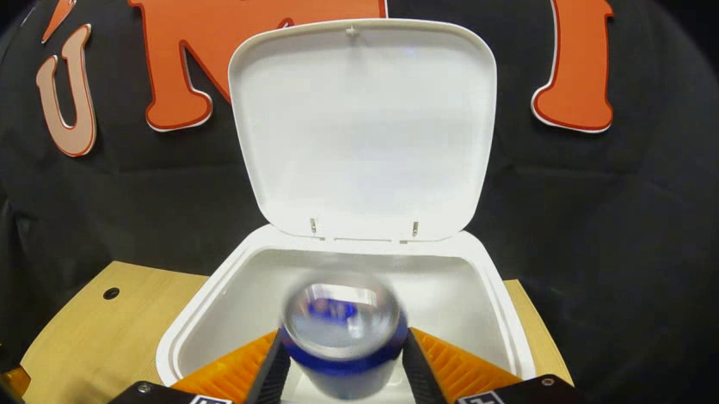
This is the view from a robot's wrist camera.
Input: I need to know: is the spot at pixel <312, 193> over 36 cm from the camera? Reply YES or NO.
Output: NO
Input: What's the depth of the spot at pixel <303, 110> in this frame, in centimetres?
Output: 18.0 cm
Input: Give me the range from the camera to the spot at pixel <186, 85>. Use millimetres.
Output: 254 mm
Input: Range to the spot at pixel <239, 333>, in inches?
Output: 7.2 in
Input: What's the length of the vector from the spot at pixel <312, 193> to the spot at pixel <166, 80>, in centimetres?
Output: 25.8 cm
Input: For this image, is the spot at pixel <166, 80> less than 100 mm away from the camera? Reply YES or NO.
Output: NO
